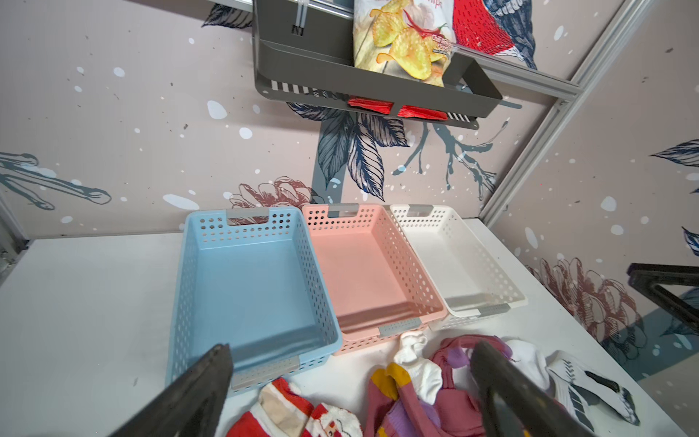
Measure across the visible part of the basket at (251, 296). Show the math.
Real span ~ 29.9 cm
Edges: (249, 208), (254, 386)
Apparent span = sqrt((254 - 249)**2 + (386 - 208)**2) = 178 px
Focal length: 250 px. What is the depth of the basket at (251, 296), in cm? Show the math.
Depth = focal length * real span / apparent span = 250 * 29.9 / 178 = 42.0 cm
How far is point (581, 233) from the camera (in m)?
0.66
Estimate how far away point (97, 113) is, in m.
0.39
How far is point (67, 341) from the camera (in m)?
0.34
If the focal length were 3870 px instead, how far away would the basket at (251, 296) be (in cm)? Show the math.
Depth = focal length * real span / apparent span = 3870 * 29.9 / 178 = 650.1 cm
